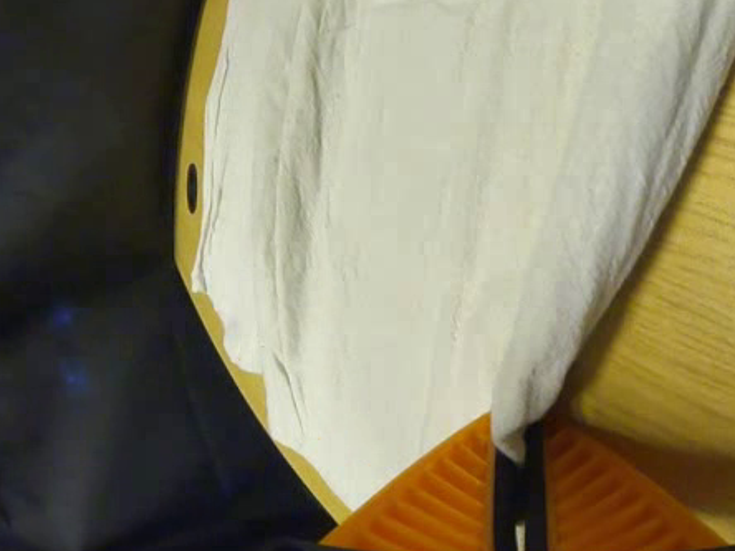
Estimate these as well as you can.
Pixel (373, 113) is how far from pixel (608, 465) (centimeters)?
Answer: It comes to 15.6 centimeters.
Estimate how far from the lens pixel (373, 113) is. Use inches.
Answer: The depth is 7.5 inches.
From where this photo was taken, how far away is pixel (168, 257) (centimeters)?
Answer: The depth is 67.5 centimeters.
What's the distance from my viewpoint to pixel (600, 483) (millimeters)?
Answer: The depth is 96 millimeters.
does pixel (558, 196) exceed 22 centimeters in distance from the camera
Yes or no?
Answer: no
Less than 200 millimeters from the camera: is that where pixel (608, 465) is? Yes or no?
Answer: yes
